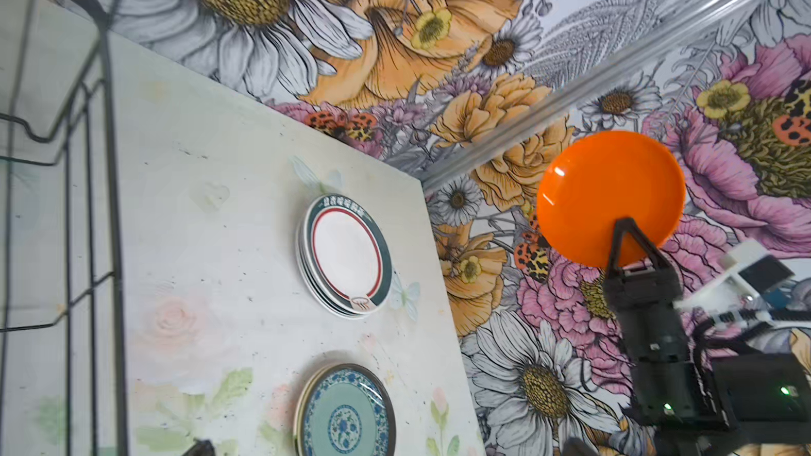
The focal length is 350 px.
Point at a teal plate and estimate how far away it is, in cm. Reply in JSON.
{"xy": [344, 431], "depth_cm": 45.0}
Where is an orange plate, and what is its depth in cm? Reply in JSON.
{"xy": [609, 190], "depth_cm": 43.4}
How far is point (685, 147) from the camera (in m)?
0.599
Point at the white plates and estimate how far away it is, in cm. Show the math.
Pixel: (344, 255)
Endpoints: (323, 196), (363, 315)
Apparent span = √((363 − 323)² + (315 − 196)²) = 126 px
Physical span ≈ 17.7 cm
Depth = focal length × physical span ÷ apparent span = 350 × 17.7 ÷ 126 = 49.2 cm
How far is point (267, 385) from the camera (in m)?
0.409
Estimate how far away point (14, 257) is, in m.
0.281
